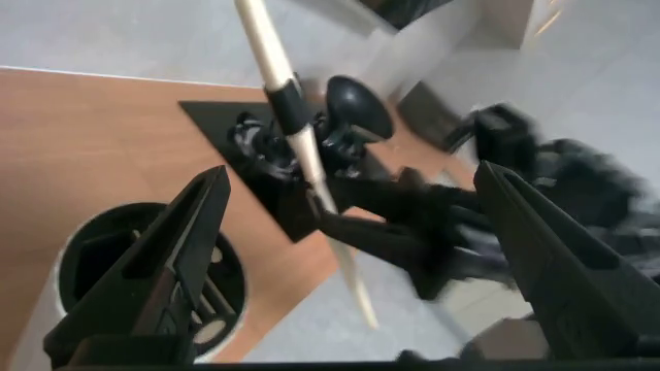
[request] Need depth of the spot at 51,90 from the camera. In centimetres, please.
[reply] Estimated at 53.1 centimetres.
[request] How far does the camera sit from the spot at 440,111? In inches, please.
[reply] The spot at 440,111 sits about 62.6 inches away.
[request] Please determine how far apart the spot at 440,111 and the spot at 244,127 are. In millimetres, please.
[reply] About 1101 millimetres.
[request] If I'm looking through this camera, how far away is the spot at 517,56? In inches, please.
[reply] Approximately 63.3 inches.
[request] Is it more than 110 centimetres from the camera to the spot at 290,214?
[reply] no
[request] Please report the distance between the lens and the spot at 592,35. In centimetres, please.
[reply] 145.4 centimetres or so.
